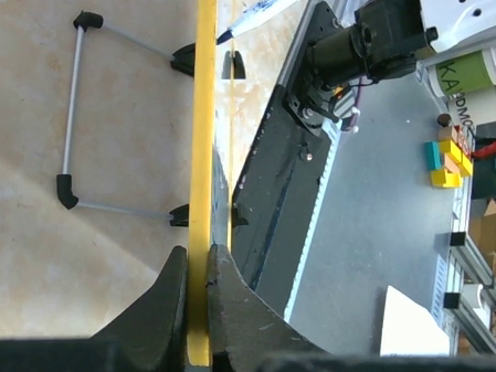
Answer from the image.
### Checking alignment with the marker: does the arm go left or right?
Right.

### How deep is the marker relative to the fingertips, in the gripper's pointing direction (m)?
Roughly 0.098 m.

